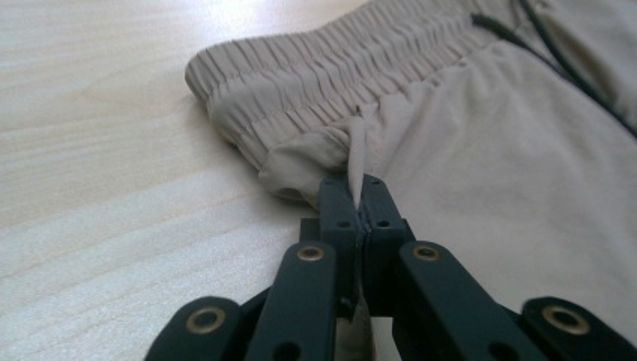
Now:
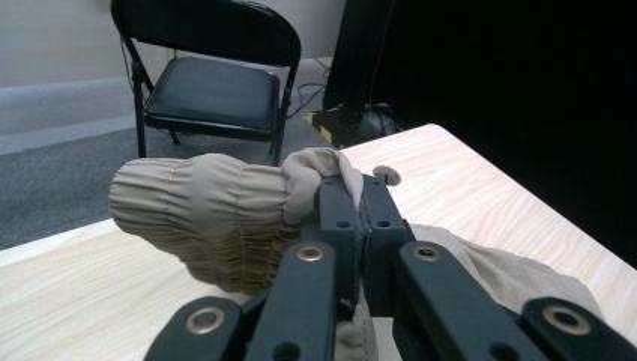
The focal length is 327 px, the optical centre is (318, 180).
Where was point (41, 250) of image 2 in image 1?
out of view
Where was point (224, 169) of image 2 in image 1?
moved
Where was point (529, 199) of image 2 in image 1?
out of view
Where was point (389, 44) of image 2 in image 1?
out of view
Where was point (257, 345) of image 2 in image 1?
on the gripper
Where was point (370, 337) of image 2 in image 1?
moved
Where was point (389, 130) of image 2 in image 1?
out of view
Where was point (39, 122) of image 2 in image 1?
out of view
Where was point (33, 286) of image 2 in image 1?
out of view
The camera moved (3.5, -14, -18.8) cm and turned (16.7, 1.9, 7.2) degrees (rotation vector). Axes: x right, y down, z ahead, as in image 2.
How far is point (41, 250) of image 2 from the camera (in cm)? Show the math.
Match in image 1: out of view, so can't triangulate
Estimated depth ~ 33.7 cm
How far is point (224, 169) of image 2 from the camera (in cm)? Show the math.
Match in image 1: it moved, so can't triangulate
Estimated depth ~ 11.0 cm
